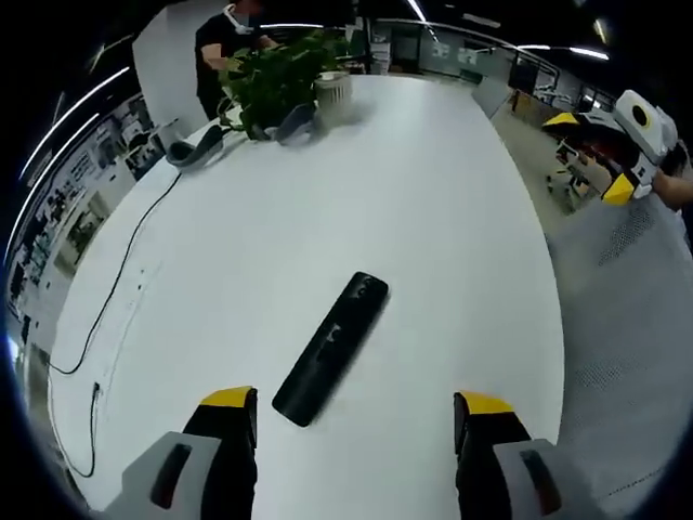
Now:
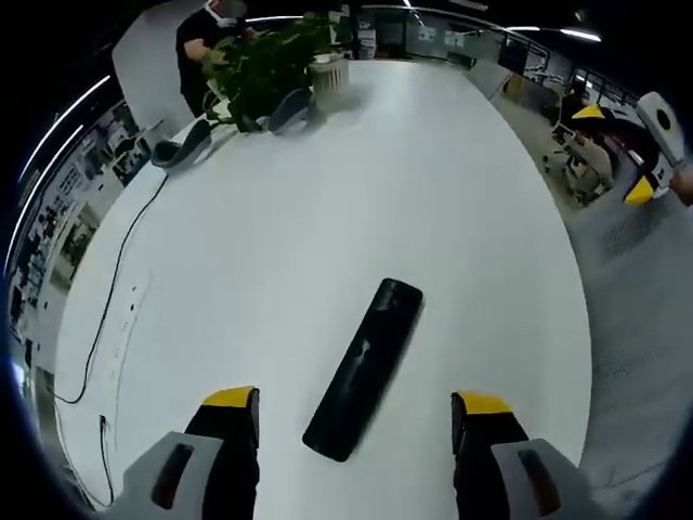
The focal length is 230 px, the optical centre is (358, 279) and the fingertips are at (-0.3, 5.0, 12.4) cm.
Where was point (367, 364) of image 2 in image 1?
[334, 343]
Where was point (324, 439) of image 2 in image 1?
[290, 404]
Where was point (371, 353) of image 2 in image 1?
[339, 334]
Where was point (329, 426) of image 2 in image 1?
[296, 394]
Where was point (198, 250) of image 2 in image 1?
[204, 243]
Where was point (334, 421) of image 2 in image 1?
[300, 390]
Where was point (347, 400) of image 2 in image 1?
[313, 372]
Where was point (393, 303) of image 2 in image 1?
[361, 293]
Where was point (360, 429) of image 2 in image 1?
[323, 397]
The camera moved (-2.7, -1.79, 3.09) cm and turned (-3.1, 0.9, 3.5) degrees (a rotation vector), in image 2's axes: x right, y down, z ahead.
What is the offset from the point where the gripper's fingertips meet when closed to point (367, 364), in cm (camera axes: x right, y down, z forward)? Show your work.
Match in image 1: (334, 343)
Lens distortion: small
With the camera's turn undone = (334, 343) rotated by (3.1, -0.9, -3.5) degrees = (334, 331)
Parallax in x = 334 - 367 = -33 px
Pixels from centre = 334 - 358 = -24 px
Depth = (focal length * move right - pixels from centre * move ahead) / parallax = (230 * (-2.7) - (-24) * 3.09) / (-33) = (-621 - (-74.16)) / (-33) = -546.84 / (-33) = 16.6 cm
Right of the camera ≈ 0.7 cm
Down from the camera ≈ 6.4 cm
Offset = (right, down, depth) - fingertips = (0.7, 6.4, 16.6) - (-0.3, 5.0, 12.4) = (1.0, 1.4, 4.2) cm
Between the fingers? no
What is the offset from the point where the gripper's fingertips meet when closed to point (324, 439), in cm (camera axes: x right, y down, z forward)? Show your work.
Match in image 1: (290, 404)
Lens distortion: too large to triangulate
Depth by eye ≈ 13.4 cm
Right of the camera ≈ -2.4 cm
Down from the camera ≈ 11.4 cm
Offset = (right, down, depth) - fingertips = (-2.4, 11.4, 13.4) - (-0.3, 5.0, 12.4) = (-2.1, 6.4, 1.0) cm
Between the fingers? no
